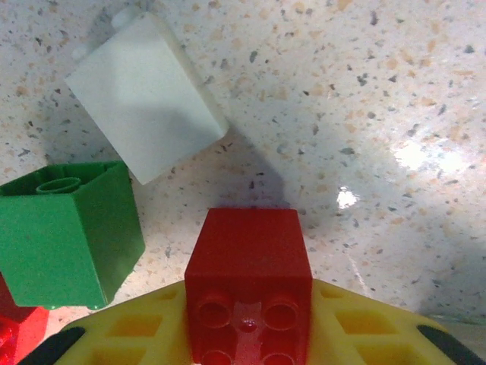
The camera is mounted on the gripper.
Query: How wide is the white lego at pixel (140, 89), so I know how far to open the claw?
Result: 3.3 centimeters or so.
